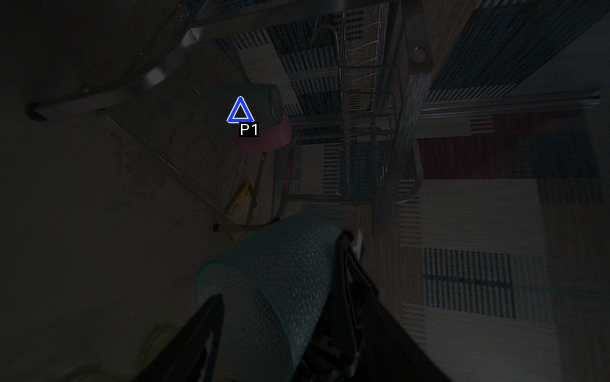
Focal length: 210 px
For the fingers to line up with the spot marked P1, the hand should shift 7.6 cm to the left.
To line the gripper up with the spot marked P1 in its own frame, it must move 3.7 cm up.
